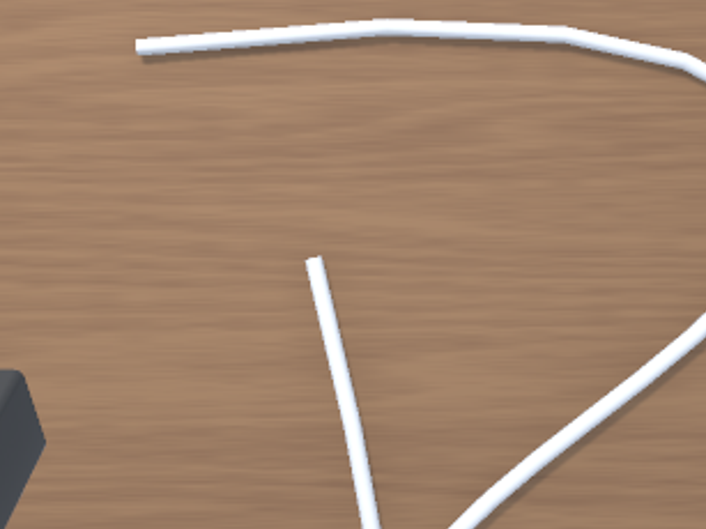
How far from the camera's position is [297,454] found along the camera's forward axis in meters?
0.237

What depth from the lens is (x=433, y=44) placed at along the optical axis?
0.786 ft

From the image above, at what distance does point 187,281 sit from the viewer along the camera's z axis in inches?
9.53

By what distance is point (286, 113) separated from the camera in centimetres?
24.2

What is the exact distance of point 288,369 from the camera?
0.239 m
